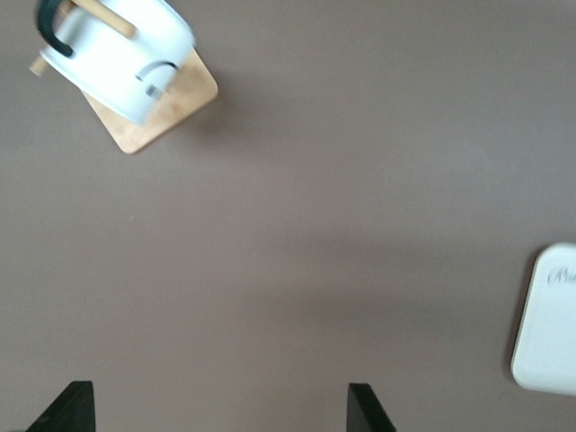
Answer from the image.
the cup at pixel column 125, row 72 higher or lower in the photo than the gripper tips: Higher.
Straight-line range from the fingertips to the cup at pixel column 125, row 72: 27 centimeters.
